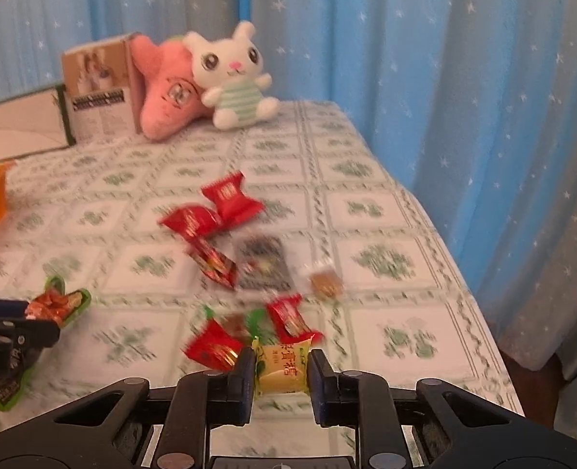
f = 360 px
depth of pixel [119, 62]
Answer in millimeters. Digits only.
525
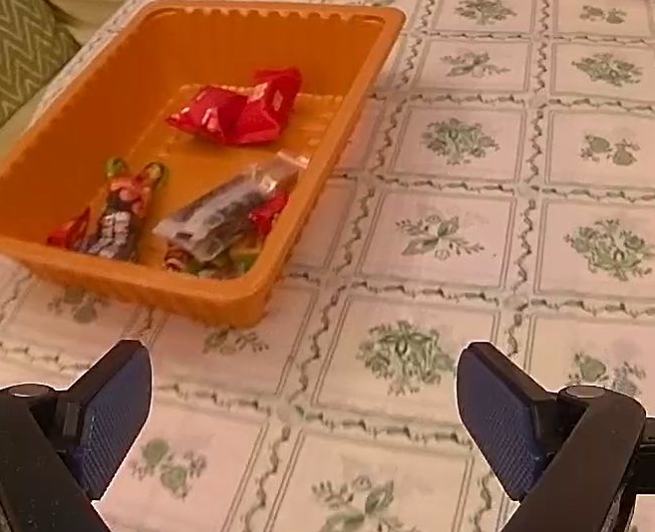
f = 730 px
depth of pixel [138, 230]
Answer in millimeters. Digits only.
461
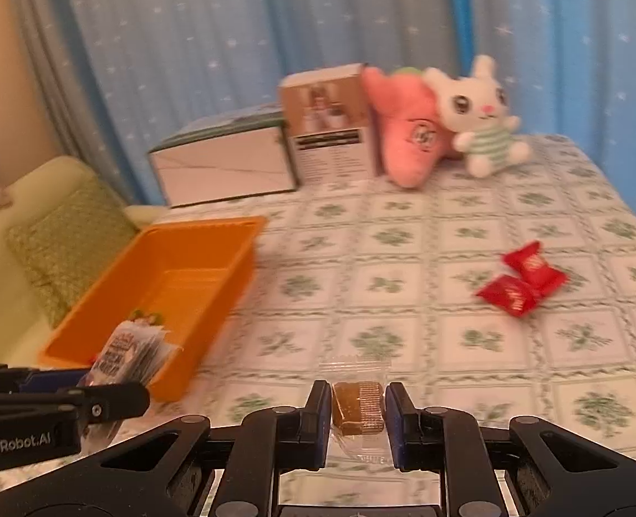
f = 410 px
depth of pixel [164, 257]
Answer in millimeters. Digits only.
590
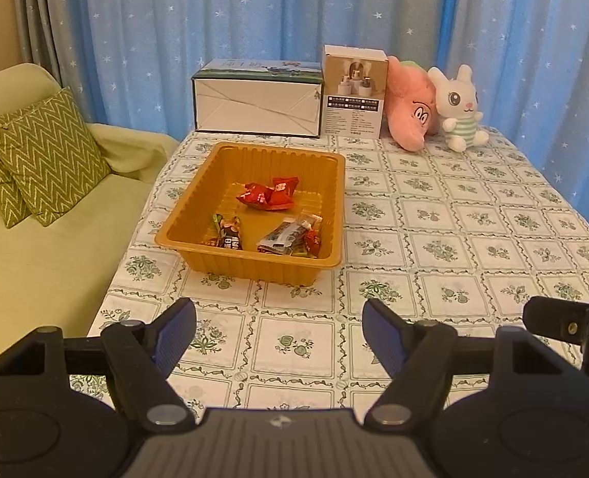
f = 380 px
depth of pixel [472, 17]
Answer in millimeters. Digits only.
779
